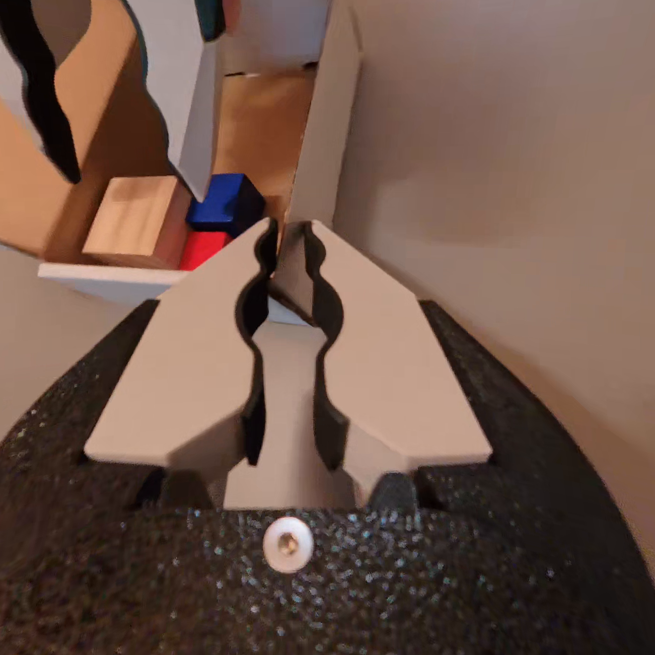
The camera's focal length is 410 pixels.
Query: How far apart are the spot at pixel (307, 591) and the spot at pixel (242, 344) in real space, point to point, in centimetres? Leave out the unit.
Result: 4.5
Query: How far apart are the spot at pixel (239, 200) and the spot at pixel (182, 478) in real space, point to point, in centimetres? Leave out the unit.
Result: 13.7
Query: How far apart are the spot at pixel (503, 105) and the spot at pixel (613, 580) in real space, point to point, in centimetres? Leave out the unit.
Result: 18.1
Query: Compare the depth of the spot at pixel (242, 344) and the spot at pixel (239, 200); which is closer to the camera?
Result: spot at pixel (242, 344)
